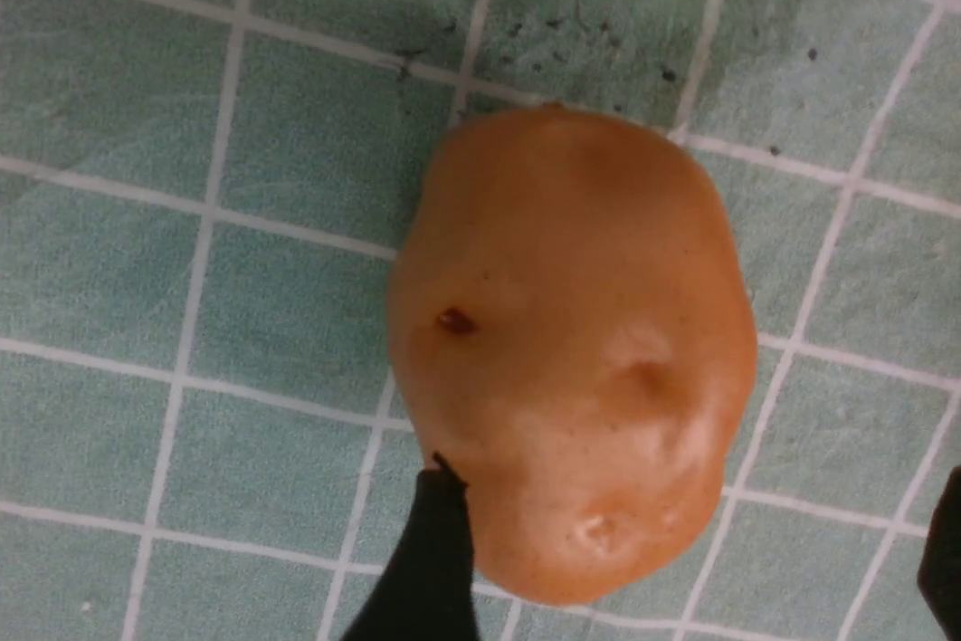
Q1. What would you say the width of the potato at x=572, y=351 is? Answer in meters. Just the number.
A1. 0.063

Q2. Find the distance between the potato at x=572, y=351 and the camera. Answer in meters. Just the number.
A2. 0.130

